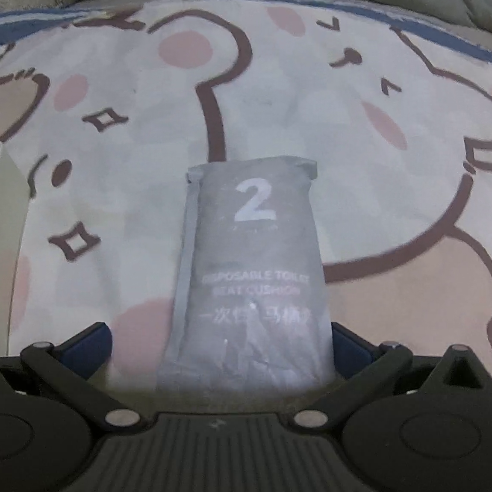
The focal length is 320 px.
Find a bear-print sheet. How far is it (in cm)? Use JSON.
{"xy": [131, 110], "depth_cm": 21.8}
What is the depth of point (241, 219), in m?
0.155
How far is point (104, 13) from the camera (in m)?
0.253
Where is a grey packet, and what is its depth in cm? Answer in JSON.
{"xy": [251, 272], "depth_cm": 14.2}
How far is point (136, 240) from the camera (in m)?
0.178
